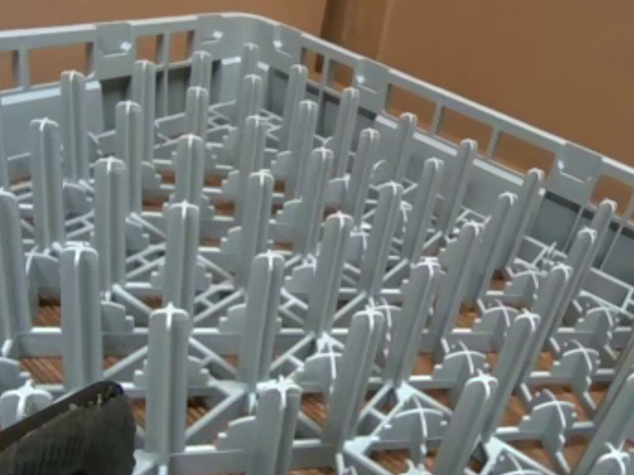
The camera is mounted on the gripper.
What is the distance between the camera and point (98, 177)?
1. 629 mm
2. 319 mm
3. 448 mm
2
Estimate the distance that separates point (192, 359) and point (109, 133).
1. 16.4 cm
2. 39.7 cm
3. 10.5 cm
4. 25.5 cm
4
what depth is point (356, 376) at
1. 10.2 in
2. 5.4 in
1
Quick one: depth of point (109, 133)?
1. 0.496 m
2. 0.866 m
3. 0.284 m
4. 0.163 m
1
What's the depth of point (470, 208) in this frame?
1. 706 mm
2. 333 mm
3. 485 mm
3
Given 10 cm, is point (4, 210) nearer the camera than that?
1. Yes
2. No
2
